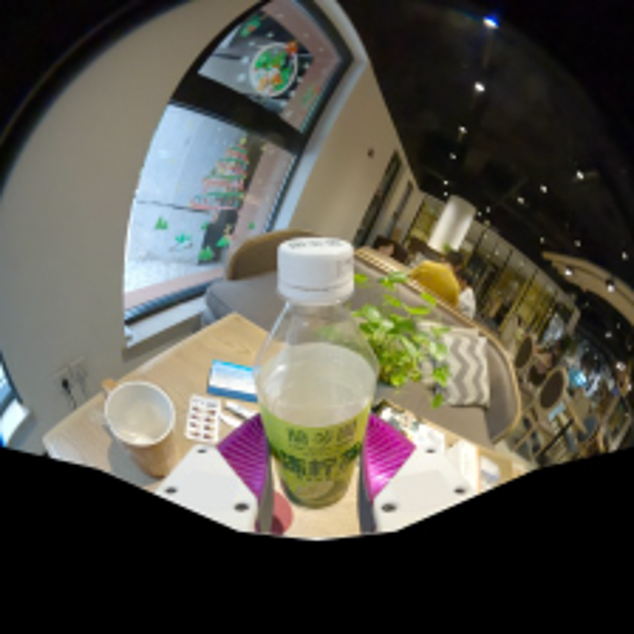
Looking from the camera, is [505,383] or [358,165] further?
[358,165]

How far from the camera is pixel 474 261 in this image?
17.012 ft

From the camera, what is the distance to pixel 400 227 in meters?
5.67

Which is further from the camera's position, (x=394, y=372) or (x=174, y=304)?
(x=174, y=304)

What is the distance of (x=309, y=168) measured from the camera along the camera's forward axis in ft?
4.99

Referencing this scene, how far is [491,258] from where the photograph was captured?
16.231ft

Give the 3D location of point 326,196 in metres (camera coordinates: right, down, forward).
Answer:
(0.073, -1.046, 2.003)

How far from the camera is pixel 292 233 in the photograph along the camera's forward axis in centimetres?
147.2

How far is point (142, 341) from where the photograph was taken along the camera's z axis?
0.88m

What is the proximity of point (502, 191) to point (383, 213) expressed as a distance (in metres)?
2.53

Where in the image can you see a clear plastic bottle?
(318, 397)

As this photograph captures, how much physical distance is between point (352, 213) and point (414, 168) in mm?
2488

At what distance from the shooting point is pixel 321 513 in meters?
0.29

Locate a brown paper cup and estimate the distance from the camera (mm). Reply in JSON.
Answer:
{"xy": [142, 425], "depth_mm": 240}

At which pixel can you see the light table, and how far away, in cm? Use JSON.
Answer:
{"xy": [199, 355], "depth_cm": 48.1}

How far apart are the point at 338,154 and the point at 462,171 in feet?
11.68

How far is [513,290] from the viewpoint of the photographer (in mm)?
4821

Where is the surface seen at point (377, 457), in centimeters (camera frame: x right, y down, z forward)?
(2.5, 6.0, 9.1)

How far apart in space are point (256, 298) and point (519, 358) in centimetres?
307.7

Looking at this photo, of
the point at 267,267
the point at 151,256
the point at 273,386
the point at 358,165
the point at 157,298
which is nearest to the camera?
the point at 273,386
